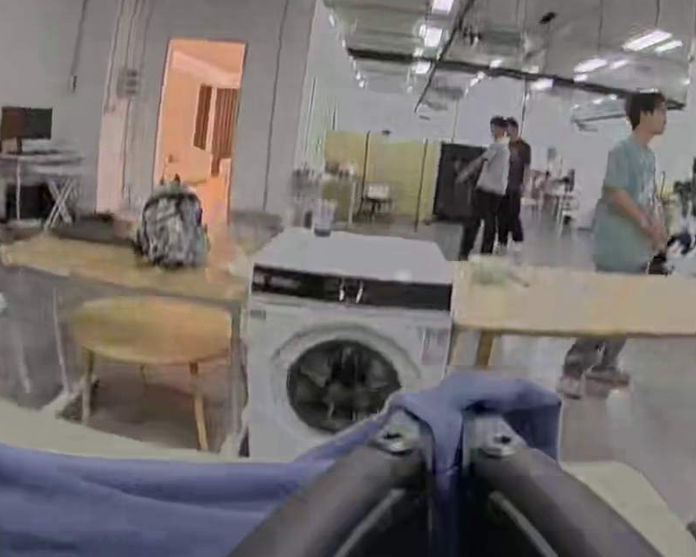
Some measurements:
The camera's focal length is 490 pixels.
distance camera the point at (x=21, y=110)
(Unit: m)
4.448 metres
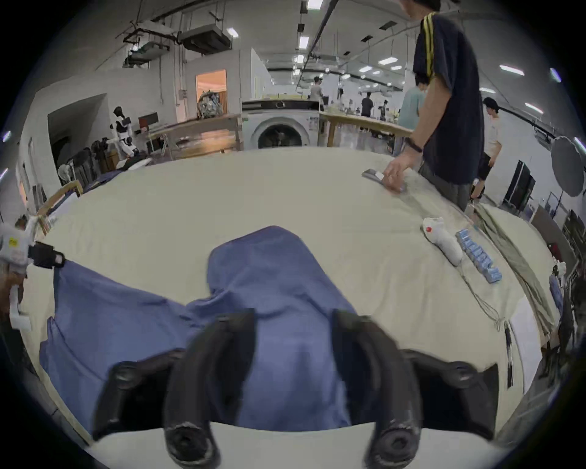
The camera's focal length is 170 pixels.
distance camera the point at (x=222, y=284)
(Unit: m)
0.218 metres
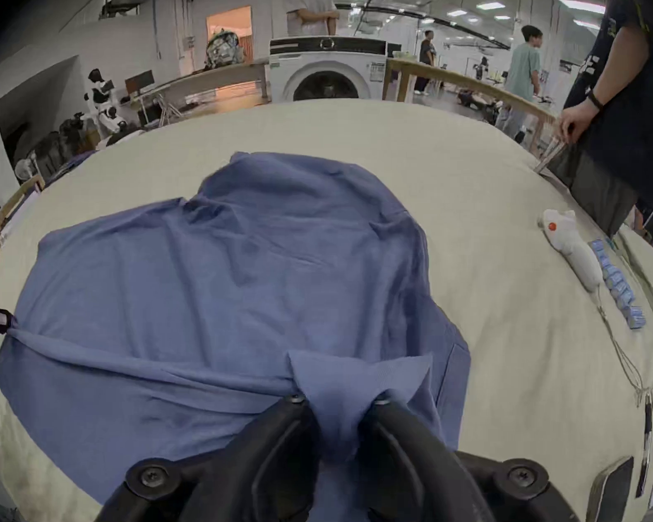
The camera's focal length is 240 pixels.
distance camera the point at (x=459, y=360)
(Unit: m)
0.122 metres
